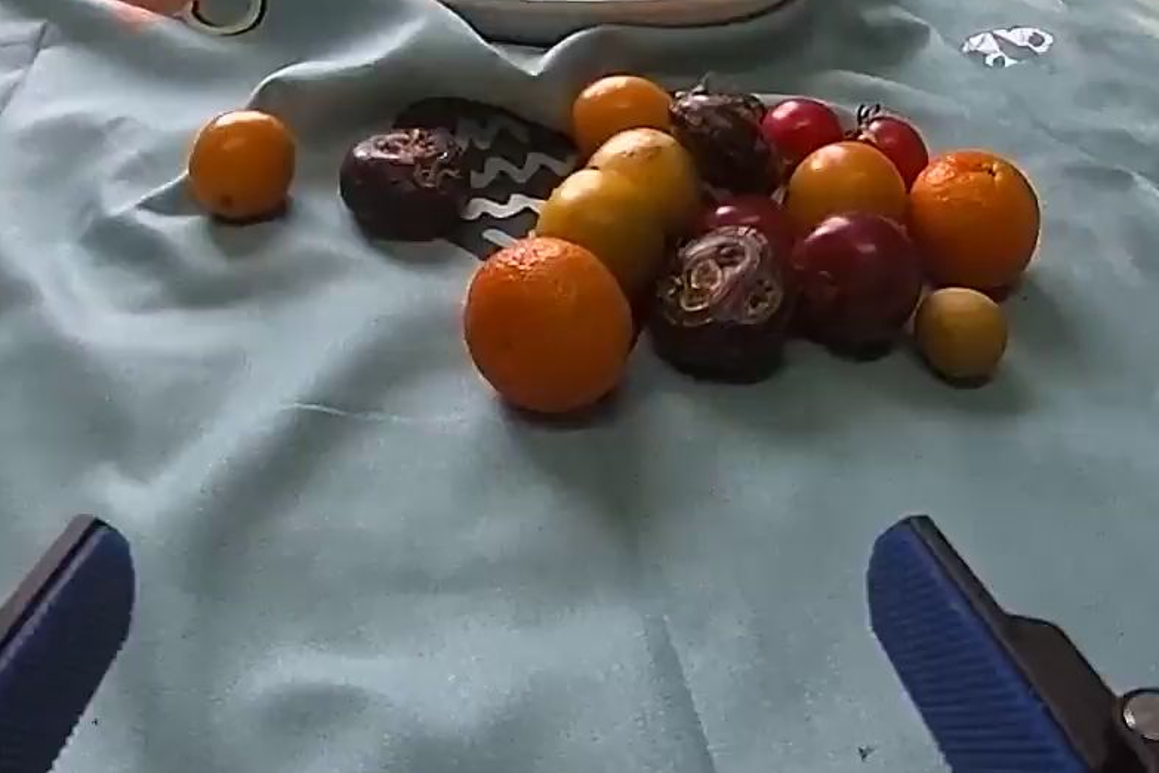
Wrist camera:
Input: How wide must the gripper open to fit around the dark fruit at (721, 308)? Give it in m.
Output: 0.038 meters.
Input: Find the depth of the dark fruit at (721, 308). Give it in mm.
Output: 233 millimeters.
